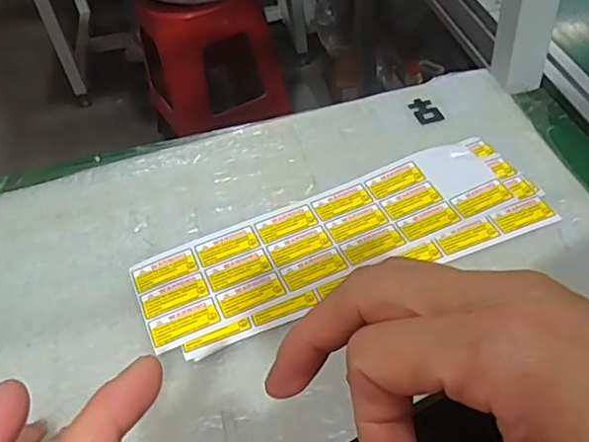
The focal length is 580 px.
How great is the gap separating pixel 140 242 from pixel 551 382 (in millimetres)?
413

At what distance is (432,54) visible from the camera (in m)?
1.706

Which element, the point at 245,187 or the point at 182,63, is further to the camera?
the point at 182,63

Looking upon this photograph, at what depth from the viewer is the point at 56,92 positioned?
2114 mm

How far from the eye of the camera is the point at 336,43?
71.54 inches

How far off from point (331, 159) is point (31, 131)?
166.3cm

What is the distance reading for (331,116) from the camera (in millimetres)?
587

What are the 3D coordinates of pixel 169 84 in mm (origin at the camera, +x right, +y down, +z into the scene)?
(-330, -361, 1558)

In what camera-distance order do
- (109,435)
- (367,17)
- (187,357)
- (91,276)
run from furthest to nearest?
(367,17) > (91,276) > (187,357) > (109,435)

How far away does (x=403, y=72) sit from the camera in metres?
1.531

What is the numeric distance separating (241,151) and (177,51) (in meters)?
1.063

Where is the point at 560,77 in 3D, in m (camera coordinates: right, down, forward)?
(0.277, -0.149, 0.595)

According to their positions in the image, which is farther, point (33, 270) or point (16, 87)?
point (16, 87)

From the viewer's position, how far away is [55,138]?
6.186 ft

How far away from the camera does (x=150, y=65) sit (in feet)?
5.441

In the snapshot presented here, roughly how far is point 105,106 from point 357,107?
1.619 meters

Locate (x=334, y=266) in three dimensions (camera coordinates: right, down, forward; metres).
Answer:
(0.032, 0.036, 0.454)

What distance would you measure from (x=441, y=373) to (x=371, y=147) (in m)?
0.428

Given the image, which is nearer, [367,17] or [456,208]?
[456,208]

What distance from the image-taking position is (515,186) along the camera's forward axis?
489mm

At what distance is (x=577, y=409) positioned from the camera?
0.401ft

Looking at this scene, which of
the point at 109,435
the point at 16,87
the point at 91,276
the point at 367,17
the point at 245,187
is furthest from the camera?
the point at 16,87

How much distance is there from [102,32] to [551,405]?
2.266 m
